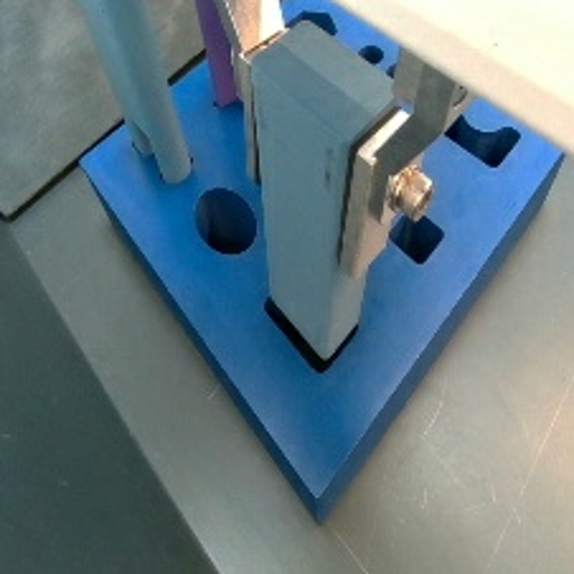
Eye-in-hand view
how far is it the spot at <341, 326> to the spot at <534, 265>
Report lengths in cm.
Looks like 15.9 cm.
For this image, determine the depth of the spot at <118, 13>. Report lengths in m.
Looks like 0.183 m.
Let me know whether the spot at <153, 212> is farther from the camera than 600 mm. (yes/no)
No
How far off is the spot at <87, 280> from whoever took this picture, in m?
Maybe 0.289 m.
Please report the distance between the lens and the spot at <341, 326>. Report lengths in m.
It's roughly 0.184 m from the lens.
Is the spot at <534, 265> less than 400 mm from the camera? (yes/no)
Yes
